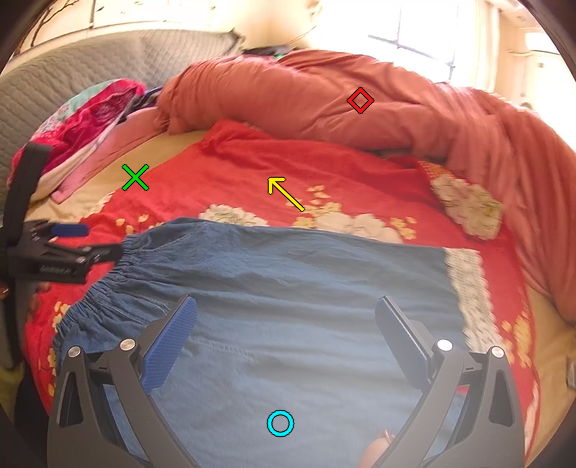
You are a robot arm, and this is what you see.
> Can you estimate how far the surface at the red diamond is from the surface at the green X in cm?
That's roughly 57.6 cm.
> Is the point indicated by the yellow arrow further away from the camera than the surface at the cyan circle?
Yes.
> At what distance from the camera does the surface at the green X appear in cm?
Around 44.5 cm.
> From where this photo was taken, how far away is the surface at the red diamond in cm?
Its depth is about 42.8 cm.
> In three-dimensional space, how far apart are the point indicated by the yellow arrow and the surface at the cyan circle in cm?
It comes to 38.4 cm.
